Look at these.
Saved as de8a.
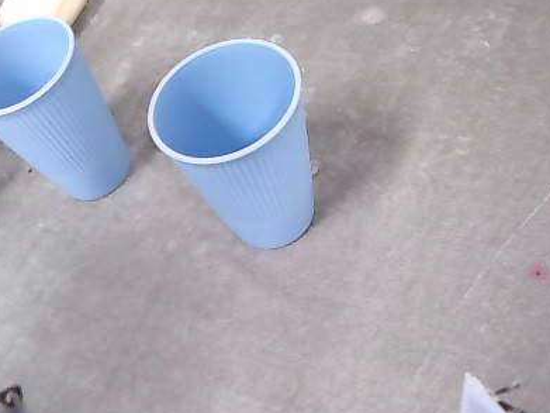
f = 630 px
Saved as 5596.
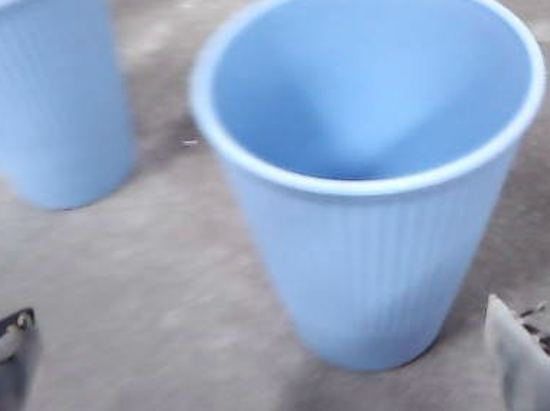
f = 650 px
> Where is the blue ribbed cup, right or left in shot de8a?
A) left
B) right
A) left
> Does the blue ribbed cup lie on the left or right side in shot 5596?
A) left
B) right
B) right
